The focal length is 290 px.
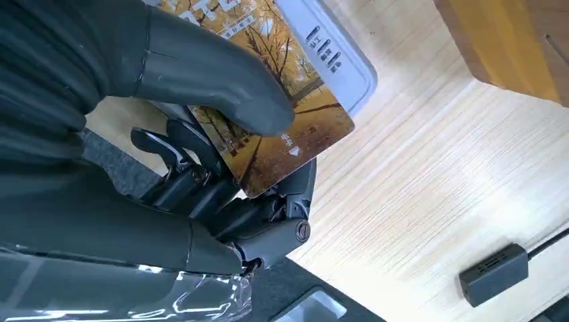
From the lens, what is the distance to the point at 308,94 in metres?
0.12

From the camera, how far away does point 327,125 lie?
0.409 feet
